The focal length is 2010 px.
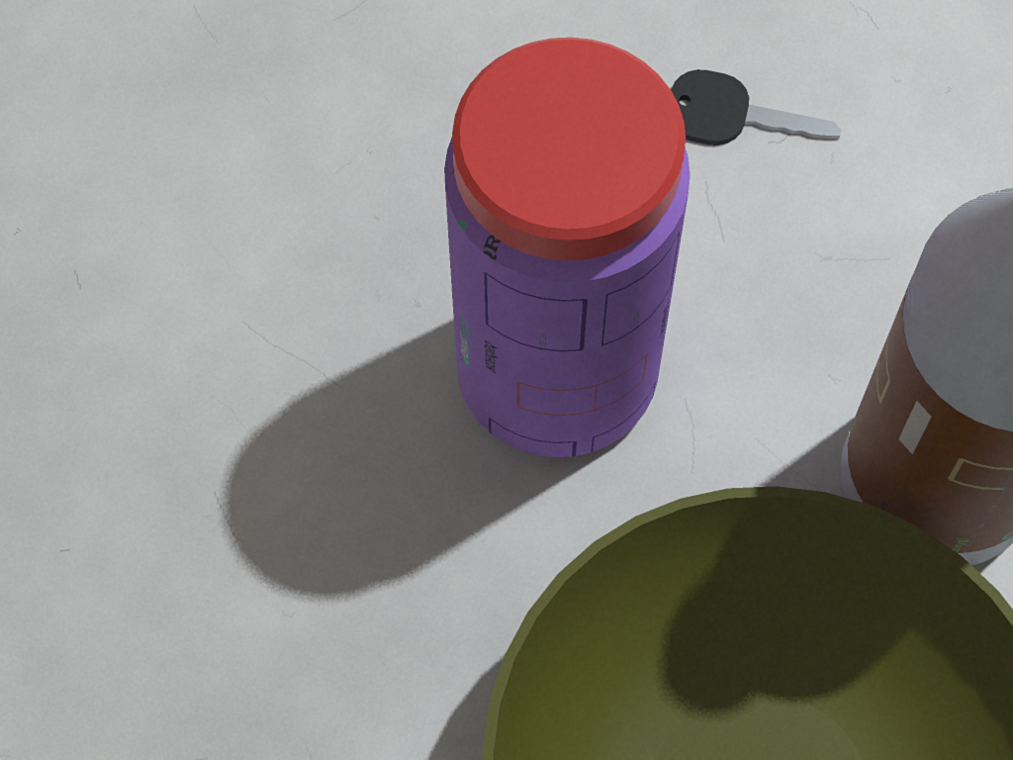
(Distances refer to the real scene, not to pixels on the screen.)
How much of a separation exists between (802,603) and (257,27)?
0.889 ft

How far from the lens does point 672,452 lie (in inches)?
24.51

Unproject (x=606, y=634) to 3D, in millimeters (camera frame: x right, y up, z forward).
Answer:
(29, -73, 578)

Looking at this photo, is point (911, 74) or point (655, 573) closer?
point (655, 573)

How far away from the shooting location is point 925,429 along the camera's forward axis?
1.740 ft

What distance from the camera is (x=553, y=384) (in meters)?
0.56

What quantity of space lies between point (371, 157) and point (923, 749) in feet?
0.85

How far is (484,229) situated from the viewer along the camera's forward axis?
507 millimetres

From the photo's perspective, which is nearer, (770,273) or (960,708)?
(960,708)

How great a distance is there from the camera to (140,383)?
63.2cm

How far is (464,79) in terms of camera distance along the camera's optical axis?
677 millimetres

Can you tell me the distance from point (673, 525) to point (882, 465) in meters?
0.06

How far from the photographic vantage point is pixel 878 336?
0.64 metres

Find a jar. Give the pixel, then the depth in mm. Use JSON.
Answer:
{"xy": [564, 241], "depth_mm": 490}

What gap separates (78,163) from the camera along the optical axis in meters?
0.66

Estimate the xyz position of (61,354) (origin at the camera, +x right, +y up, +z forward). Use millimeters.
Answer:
(-141, 8, 637)

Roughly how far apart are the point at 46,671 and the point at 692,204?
0.827ft

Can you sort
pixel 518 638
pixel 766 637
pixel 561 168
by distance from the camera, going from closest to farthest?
1. pixel 561 168
2. pixel 518 638
3. pixel 766 637
